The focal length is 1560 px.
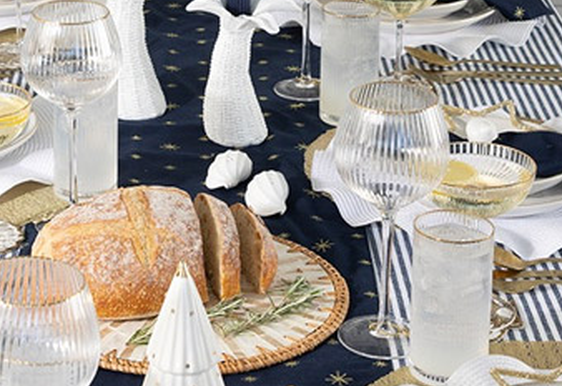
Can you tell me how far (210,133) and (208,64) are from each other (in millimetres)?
316

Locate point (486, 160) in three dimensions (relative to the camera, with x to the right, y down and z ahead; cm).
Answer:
(21, -3, 159)

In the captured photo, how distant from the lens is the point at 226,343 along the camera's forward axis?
1.38 metres

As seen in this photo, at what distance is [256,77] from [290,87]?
0.07 m

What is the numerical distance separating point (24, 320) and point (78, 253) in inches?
16.1

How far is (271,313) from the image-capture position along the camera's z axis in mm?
1432

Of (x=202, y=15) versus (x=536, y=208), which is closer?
(x=536, y=208)

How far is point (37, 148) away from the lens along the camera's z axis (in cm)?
177

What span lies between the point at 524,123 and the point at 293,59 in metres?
0.42

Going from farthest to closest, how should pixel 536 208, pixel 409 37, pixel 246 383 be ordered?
pixel 409 37, pixel 536 208, pixel 246 383

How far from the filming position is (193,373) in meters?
1.13

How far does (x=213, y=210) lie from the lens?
1444mm

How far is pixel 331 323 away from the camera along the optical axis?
143 cm

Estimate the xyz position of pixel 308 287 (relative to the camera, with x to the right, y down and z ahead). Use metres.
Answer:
(0.03, 0.09, 1.49)

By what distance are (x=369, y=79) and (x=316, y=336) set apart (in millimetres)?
563

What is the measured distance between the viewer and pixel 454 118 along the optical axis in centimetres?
190

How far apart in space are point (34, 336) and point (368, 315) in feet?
1.76

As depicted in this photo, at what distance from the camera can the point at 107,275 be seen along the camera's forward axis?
1.38 metres

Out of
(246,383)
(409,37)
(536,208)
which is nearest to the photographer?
(246,383)

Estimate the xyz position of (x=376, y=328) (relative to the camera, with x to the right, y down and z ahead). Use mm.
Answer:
(86, 123, 1427)

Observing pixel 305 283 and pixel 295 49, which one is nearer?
pixel 305 283

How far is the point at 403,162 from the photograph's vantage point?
1347 mm

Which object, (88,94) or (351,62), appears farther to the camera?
(351,62)
